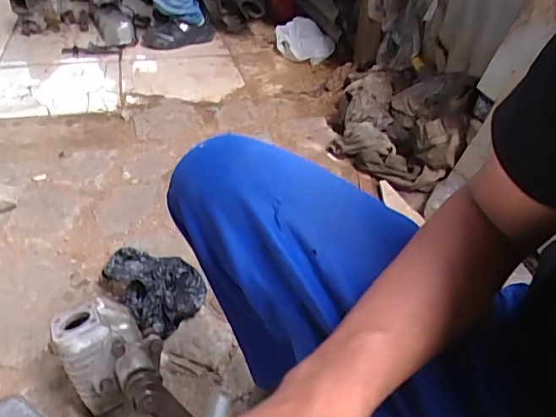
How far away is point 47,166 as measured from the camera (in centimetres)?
120.4

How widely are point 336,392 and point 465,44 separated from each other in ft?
3.797

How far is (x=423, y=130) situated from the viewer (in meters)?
1.105

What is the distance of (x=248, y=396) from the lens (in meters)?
0.742

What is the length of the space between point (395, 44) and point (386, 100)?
307 millimetres

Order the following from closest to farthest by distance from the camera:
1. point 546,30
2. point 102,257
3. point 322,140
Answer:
point 546,30 → point 102,257 → point 322,140

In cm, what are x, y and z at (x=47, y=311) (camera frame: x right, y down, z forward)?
(-38.4, 17.3, 83.2)

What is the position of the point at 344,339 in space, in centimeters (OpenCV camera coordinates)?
(4.1, 8.0, 30.5)

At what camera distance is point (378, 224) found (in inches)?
17.50

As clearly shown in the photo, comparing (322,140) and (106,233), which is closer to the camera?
(106,233)

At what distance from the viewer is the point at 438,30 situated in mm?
1317

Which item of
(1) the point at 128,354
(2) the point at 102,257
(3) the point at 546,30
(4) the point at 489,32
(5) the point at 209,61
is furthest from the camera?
(5) the point at 209,61

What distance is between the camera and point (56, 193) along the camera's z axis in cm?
111.5

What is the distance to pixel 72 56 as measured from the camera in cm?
177.4

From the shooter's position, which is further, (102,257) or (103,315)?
(102,257)

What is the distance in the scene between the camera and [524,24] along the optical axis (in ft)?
2.870

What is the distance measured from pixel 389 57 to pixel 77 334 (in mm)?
1246

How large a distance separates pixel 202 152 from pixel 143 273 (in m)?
0.484

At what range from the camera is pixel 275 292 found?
411mm

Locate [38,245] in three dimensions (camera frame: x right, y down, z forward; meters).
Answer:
(-0.474, 0.073, 0.986)

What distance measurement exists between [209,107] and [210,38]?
533 millimetres

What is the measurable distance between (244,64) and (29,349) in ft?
4.141
